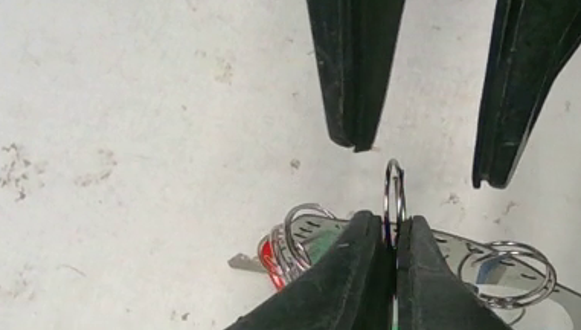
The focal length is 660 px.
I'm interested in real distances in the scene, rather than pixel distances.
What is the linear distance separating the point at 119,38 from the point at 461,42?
0.688 ft

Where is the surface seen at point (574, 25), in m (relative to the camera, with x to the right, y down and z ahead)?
(0.051, -0.025, 0.111)

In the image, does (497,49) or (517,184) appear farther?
(517,184)

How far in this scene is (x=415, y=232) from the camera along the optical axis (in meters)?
0.126

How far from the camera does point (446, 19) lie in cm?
38.0

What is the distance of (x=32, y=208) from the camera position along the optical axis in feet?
1.279

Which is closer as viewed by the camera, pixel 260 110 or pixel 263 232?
pixel 263 232

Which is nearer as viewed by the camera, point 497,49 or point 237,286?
point 497,49

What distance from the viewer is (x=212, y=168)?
0.373 m

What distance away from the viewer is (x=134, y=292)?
0.353m

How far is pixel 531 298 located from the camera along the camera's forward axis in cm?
30.0

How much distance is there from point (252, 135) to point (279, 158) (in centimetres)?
2.3

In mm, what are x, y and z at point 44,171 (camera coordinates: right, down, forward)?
(-133, 3, 399)

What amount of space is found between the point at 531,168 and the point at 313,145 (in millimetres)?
118

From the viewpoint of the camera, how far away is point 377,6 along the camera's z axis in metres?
0.134

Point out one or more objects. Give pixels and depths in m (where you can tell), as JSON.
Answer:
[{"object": "keys", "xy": [264, 257], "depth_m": 0.338}, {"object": "keyring", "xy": [558, 313]}]

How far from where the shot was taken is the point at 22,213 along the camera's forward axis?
0.390 meters

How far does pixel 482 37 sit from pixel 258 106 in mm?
135
